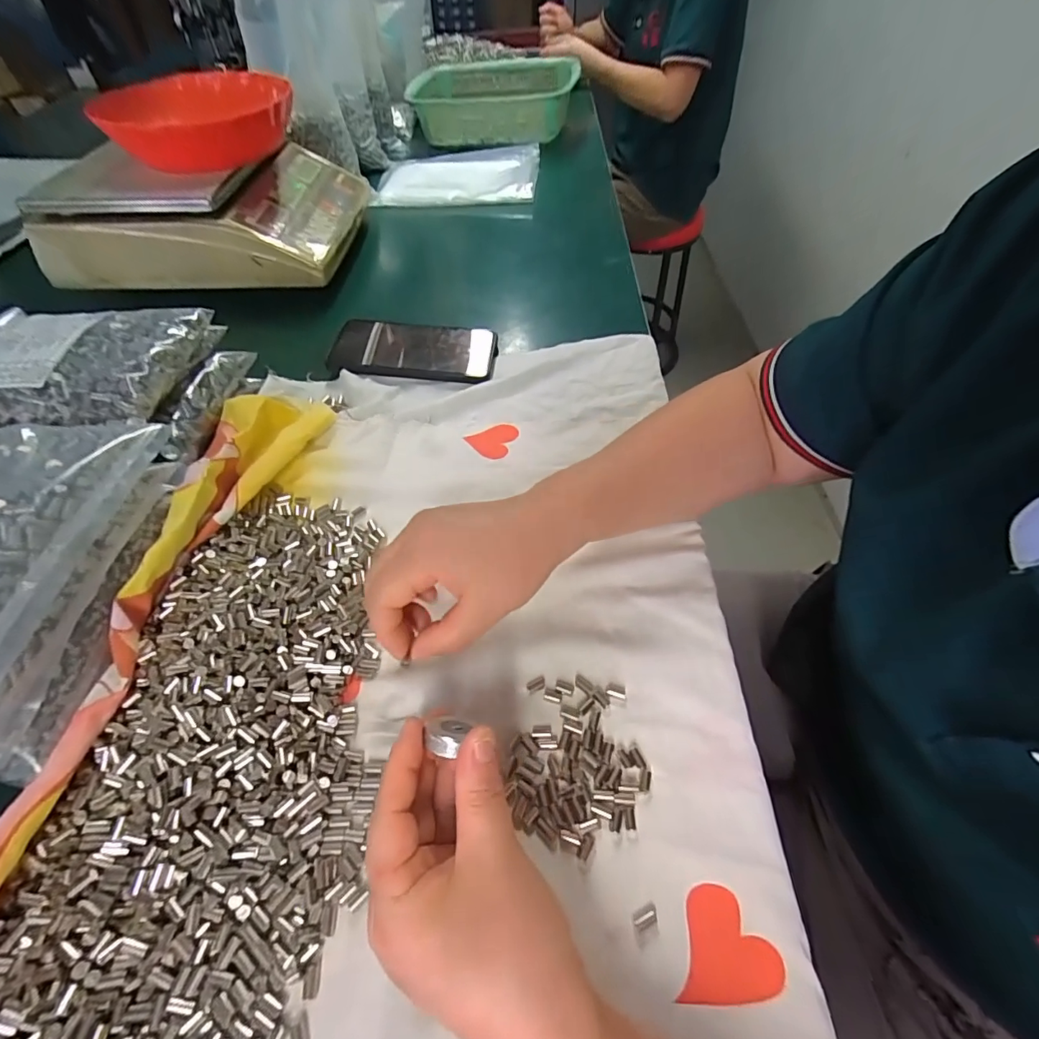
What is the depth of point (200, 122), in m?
0.528
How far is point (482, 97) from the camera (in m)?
0.846
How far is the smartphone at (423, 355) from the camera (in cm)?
48.7
